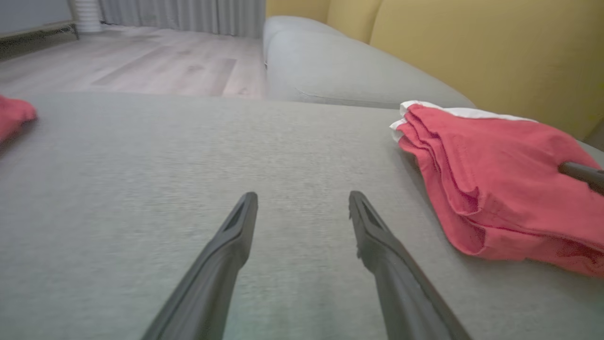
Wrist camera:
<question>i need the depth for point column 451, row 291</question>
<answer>130 mm.</answer>
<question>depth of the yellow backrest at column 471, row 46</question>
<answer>704 mm.</answer>
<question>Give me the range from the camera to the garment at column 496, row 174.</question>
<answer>155 mm.</answer>
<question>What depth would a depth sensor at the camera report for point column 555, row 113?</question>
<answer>552 mm.</answer>
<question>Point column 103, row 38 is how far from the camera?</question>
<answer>2134 mm.</answer>
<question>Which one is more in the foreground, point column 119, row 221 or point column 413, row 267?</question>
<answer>Point column 413, row 267.</answer>
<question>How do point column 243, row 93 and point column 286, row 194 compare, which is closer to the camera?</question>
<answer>Point column 286, row 194.</answer>
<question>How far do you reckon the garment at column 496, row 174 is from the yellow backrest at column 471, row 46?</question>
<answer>798 mm.</answer>
